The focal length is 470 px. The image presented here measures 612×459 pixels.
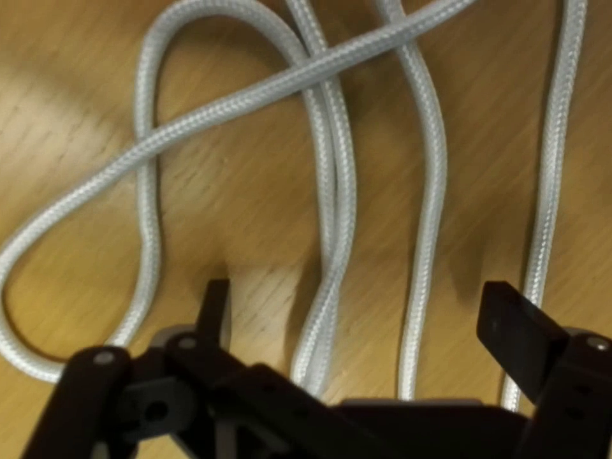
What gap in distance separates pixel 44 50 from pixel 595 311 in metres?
0.205

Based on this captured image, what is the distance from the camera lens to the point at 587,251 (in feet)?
0.567

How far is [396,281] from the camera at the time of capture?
0.545 ft

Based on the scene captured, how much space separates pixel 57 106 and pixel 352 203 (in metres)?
0.096

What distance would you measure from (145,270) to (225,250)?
2.7 centimetres

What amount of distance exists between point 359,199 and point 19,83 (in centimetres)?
11.0

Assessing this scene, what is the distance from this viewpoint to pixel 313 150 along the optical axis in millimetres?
150

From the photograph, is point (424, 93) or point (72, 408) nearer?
point (72, 408)

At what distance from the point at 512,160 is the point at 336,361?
0.091 metres

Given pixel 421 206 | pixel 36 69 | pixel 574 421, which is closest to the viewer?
pixel 574 421

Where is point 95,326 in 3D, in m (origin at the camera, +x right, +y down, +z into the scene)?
(-0.072, 0.033, 0.155)

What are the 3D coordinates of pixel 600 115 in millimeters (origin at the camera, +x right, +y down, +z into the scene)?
(95, -37, 160)

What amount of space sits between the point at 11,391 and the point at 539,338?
0.171 m

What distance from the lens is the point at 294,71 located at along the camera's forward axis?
0.138 meters

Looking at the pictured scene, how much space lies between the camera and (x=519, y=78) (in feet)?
0.503

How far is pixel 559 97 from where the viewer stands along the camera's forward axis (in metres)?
0.154

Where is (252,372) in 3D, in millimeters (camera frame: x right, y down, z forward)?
(-11, 29, 94)

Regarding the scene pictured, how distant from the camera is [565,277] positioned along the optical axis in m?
0.175

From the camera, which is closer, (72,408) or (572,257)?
(72,408)

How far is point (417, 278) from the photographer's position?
164 millimetres

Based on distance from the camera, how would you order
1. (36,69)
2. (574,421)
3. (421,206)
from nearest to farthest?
1. (574,421)
2. (36,69)
3. (421,206)

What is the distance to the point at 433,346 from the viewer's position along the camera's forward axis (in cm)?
17.5
